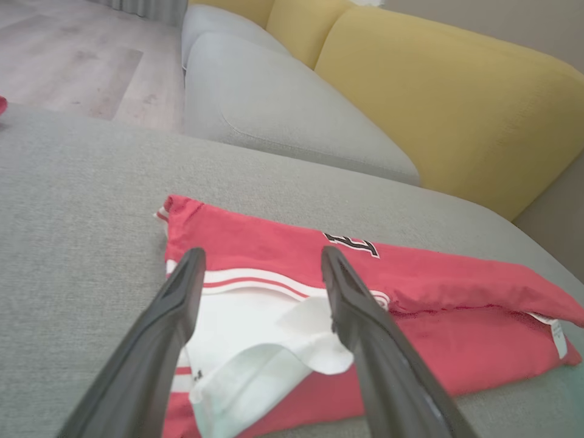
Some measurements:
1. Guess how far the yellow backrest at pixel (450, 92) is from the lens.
83.0 centimetres
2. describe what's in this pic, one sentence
A two-finger black gripper is over a red and white garment lying on a grey sofa with yellow back cushions.
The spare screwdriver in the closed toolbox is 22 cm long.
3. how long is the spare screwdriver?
22 cm
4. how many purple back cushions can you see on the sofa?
None are purple, they're yellow
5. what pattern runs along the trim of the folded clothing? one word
Stripes
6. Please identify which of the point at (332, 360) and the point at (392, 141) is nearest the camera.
the point at (332, 360)
